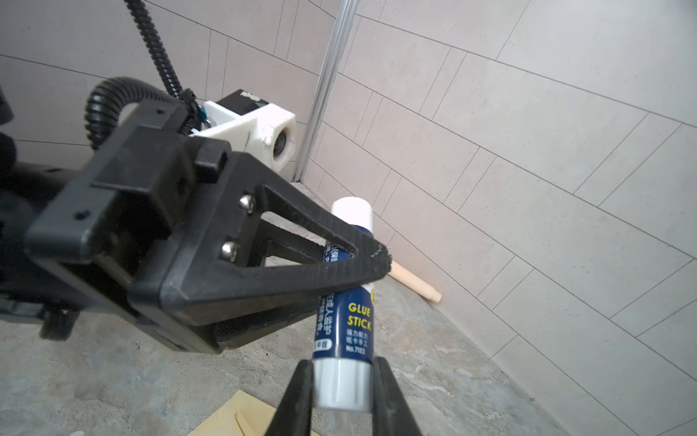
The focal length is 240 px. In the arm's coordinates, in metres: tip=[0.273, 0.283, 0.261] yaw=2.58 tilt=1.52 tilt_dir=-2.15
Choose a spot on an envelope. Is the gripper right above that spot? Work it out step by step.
Envelope: pixel (233, 419)
Where the gripper would land: (333, 375)
Error right in the picture ≈ -0.031 m
Error up in the picture ≈ 0.089 m (as if seen from straight overhead; perspective puts the point's pixel below the landing spot)
Picture right, in the arm's axes = (cos(yaw), sin(yaw)) = (cos(2.58), sin(2.58)) = (-0.846, 0.533)
Picture up, in the arm's axes = (-sin(yaw), cos(yaw)) = (-0.533, -0.846)
Move = error right × picture right + error up × picture up = -0.031 × (-0.846, 0.533) + 0.089 × (-0.533, -0.846) = (-0.021, -0.092) m
New position = tip + move = (0.273, 0.283) + (-0.021, -0.092) = (0.252, 0.191) m
Distance to move = √((-0.021)² + (-0.092)²) = 0.094 m
Lined up (within 0.02 m)? 0.094 ≥ 0.02, so no
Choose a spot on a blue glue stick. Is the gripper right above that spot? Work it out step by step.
Blue glue stick: pixel (345, 321)
Where the gripper would land: (333, 375)
Error right in the picture ≈ -0.001 m
Error up in the picture ≈ 0.011 m
Picture right, in the arm's axes = (cos(yaw), sin(yaw)) = (cos(2.58), sin(2.58)) = (-0.846, 0.533)
Picture up, in the arm's axes = (-sin(yaw), cos(yaw)) = (-0.533, -0.846)
Move = error right × picture right + error up × picture up = -0.001 × (-0.846, 0.533) + 0.011 × (-0.533, -0.846) = (-0.005, -0.010) m
New position = tip + move = (0.273, 0.283) + (-0.005, -0.010) = (0.268, 0.273) m
Distance to move = √((-0.005)² + (-0.010)²) = 0.011 m
Lined up (within 0.02 m)? 0.011 < 0.02, so yes
